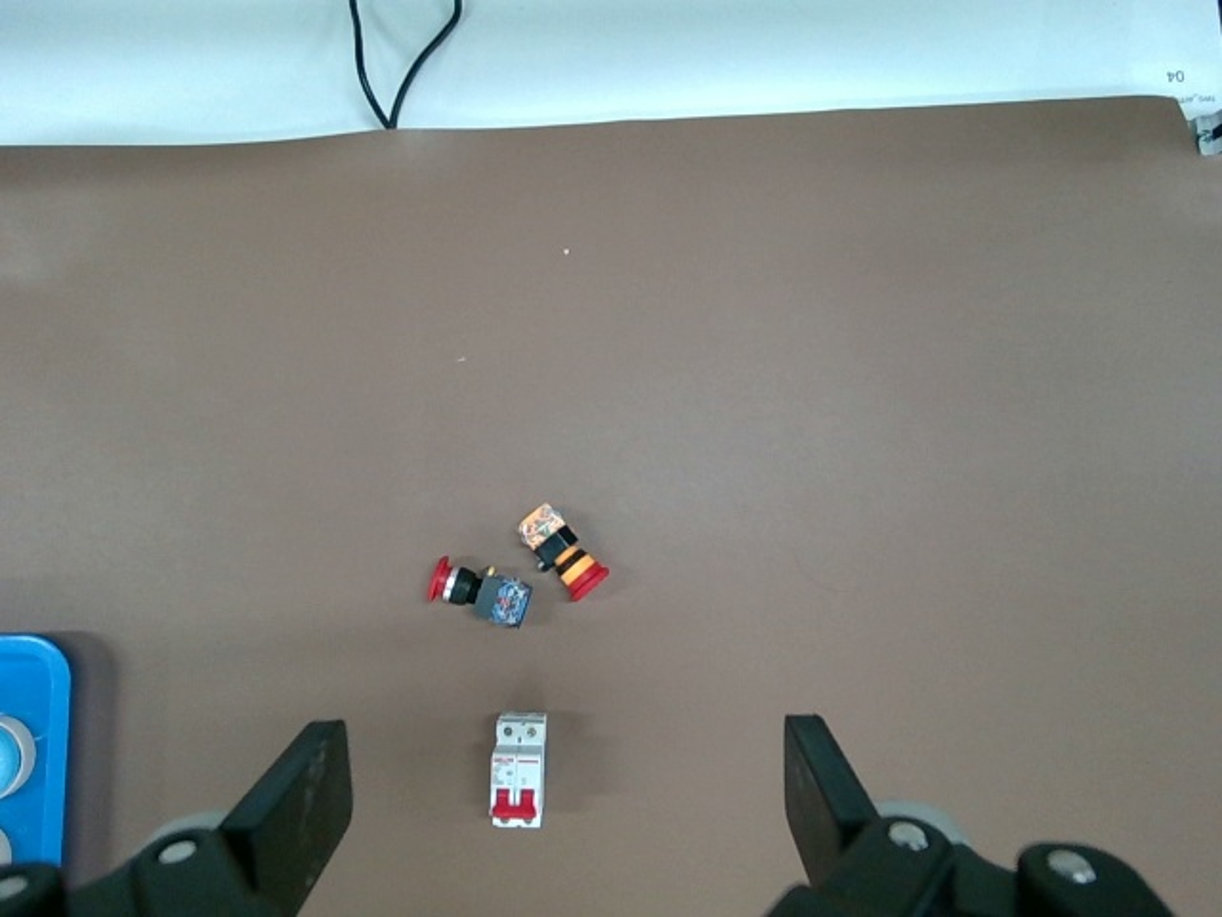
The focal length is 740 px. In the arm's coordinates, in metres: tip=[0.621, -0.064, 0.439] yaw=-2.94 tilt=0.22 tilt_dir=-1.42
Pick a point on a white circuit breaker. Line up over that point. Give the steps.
White circuit breaker: pixel (516, 801)
Spot straight below the gripper: (591, 590)
Gap right in the image ~ -0.054 m
Gap up in the image ~ -0.143 m
Image right, in the arm's axes = (cos(yaw), sin(yaw)) = (cos(-2.94), sin(-2.94)) = (-0.980, -0.200)
Image up, in the arm's axes = (-sin(yaw), cos(yaw)) = (0.200, -0.980)
Move = gap right * image right + gap up * image up = -0.054 * (-0.980, -0.200) + (-0.143) * (0.200, -0.980) = (0.024, 0.151) m
New position = tip + move = (0.621, -0.064) + (0.024, 0.151) = (0.645, 0.087) m
Length of the move = sqrt(0.024**2 + 0.151**2) = 0.153 m
Lined up already (within 0.02 m)? 0.153 >= 0.02, so no
